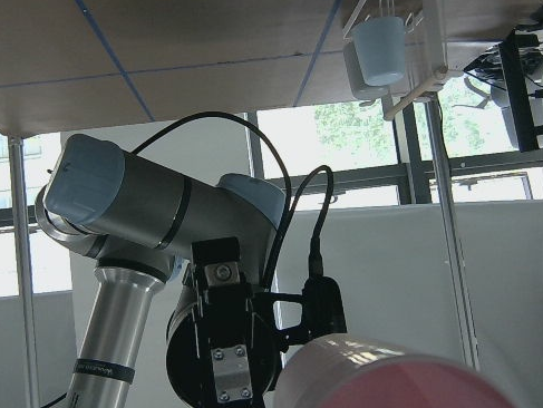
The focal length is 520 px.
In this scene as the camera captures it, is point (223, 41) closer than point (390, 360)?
No

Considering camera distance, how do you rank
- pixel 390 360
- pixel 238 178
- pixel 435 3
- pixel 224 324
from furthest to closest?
pixel 435 3
pixel 238 178
pixel 224 324
pixel 390 360

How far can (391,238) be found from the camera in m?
2.671

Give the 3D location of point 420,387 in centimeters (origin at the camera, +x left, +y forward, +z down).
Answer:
(-5.5, 19.4, 6.7)

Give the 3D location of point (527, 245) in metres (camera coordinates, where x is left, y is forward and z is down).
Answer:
(-1.378, 2.867, 0.224)

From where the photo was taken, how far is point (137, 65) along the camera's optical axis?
3.286 feet

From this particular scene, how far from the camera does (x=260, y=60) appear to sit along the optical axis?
106.3cm

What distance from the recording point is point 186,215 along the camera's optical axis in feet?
1.535

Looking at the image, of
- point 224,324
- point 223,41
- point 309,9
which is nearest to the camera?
point 224,324

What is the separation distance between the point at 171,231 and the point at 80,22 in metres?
0.494

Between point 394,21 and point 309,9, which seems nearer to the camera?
point 394,21

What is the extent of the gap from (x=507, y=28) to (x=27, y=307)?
4.242 ft

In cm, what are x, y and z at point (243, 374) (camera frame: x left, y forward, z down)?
(1.6, 29.3, 9.6)

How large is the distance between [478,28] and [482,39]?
68 mm

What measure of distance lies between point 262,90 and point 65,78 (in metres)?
0.468

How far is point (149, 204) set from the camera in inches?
17.84

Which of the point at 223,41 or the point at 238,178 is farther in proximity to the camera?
the point at 223,41

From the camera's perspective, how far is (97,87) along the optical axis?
1093 millimetres

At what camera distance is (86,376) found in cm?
63.2

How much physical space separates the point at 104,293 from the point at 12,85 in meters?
0.575

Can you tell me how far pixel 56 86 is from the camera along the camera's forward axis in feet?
3.453

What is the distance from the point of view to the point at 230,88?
4.005 ft

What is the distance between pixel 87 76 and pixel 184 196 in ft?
2.195
